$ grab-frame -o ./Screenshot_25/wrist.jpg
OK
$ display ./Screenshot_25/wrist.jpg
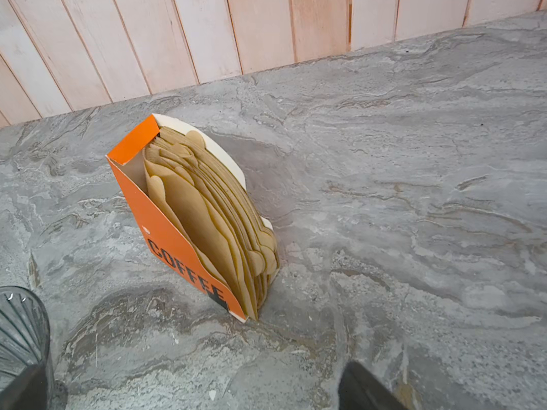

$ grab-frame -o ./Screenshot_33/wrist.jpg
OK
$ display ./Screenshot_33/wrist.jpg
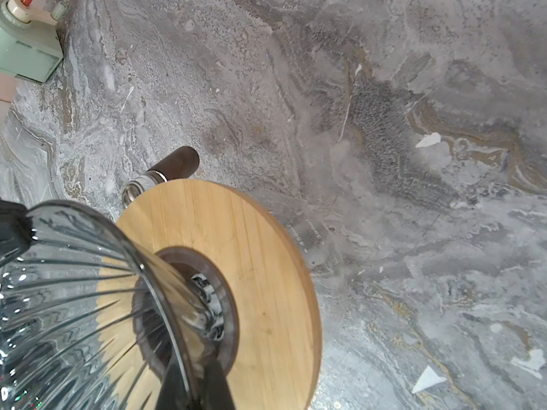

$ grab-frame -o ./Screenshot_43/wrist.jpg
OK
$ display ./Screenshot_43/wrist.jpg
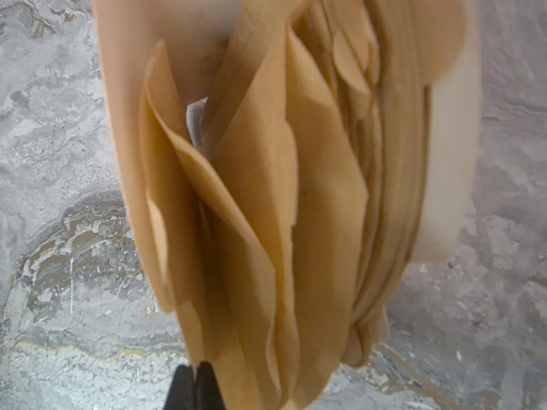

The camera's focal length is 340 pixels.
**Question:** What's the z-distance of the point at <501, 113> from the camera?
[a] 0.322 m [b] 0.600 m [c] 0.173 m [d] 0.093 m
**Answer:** c

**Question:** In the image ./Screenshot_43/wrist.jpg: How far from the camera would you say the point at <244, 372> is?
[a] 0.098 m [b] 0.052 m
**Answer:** a

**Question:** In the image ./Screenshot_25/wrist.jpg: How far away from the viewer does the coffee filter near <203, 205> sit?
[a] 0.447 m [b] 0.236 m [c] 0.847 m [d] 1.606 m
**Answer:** b

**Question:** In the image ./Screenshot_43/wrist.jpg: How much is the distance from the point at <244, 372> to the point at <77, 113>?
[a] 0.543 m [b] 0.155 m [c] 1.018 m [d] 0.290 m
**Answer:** b

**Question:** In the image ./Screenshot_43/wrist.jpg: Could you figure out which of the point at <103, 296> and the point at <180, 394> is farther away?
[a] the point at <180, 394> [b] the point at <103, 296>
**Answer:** b

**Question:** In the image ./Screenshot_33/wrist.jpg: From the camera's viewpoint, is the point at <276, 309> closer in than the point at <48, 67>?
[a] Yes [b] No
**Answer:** a

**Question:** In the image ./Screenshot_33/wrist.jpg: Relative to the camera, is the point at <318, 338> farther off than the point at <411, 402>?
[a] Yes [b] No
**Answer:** b

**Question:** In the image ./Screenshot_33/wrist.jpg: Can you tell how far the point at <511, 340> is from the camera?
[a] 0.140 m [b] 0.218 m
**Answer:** b

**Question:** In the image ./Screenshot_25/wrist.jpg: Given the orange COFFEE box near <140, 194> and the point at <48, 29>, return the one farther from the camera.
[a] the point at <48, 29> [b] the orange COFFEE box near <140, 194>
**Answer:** a

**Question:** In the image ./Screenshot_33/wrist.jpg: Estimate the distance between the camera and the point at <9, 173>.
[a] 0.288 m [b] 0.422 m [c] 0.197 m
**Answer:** b

